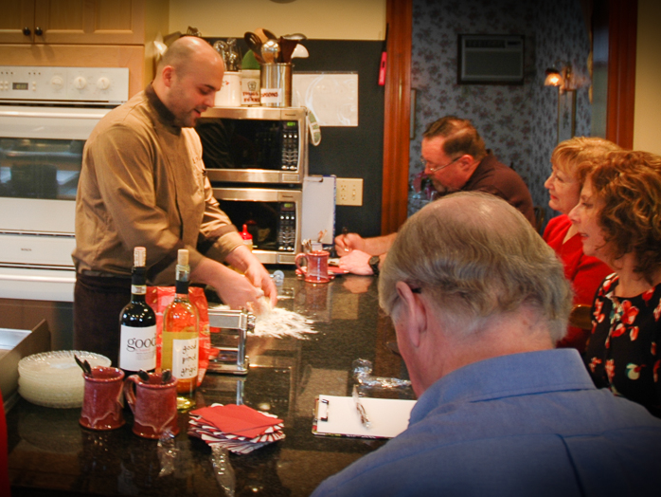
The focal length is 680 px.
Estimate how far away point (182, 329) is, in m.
1.484
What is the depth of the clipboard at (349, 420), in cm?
145.6
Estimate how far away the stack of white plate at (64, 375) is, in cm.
143.6
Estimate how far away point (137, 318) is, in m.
1.412
